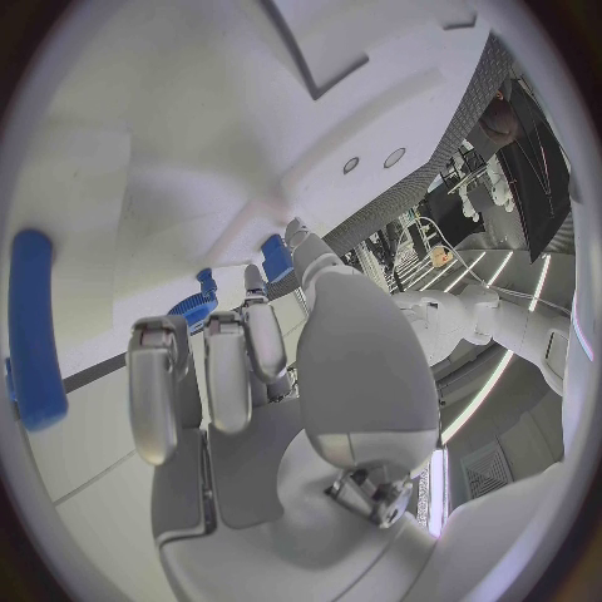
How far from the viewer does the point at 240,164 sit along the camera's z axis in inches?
2.45

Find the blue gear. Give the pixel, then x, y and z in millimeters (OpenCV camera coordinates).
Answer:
(191, 310), at (-107, 8, 156)

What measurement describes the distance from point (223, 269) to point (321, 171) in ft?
0.355

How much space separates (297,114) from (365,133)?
0.153 ft

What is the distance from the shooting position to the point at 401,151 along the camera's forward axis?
9.9cm

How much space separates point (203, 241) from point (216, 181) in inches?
1.65

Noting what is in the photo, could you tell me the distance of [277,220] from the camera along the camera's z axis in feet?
0.398

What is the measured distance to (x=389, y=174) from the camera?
0.136 m

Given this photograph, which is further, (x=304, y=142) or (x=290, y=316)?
(x=290, y=316)

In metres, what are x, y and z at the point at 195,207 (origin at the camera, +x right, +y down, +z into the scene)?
(-0.047, -0.036, 0.068)

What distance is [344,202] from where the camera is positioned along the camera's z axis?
0.152 m

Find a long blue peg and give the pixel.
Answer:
(35,329)

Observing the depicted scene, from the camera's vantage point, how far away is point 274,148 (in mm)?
63

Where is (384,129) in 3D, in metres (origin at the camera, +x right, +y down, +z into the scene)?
(0.053, -0.081, 0.071)

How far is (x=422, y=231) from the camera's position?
325.7cm

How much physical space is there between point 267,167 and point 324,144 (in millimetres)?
31

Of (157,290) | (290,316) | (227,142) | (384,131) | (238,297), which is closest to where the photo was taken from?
(227,142)

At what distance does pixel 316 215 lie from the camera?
150mm

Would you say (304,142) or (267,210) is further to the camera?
(267,210)
